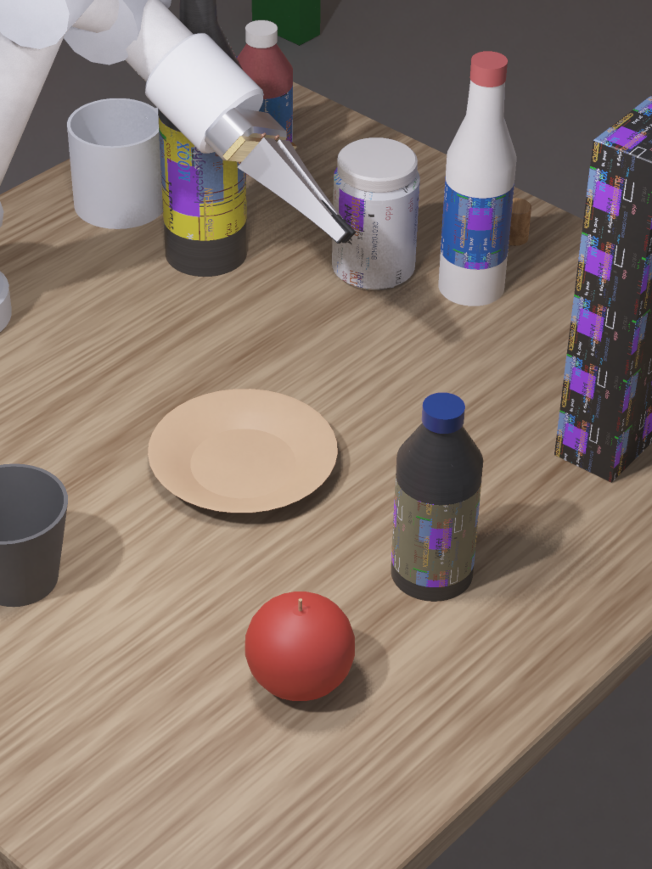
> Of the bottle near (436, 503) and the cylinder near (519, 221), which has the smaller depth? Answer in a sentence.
Comparing how far the bottle near (436, 503) and the cylinder near (519, 221) are from the camera, the nearer is the bottle.
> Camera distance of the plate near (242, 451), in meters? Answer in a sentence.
From the viewpoint of this photo, the plate near (242, 451) is 1.51 m away.
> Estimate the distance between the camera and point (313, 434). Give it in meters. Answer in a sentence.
Judging by eye, point (313, 434) is 1.51 m from the camera.
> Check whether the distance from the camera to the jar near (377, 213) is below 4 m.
yes
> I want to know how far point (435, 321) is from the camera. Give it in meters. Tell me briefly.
The range from the camera to point (435, 321) is 1.66 m.
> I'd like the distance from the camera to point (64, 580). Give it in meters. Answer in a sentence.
From where the picture was taken, point (64, 580) is about 1.40 m away.
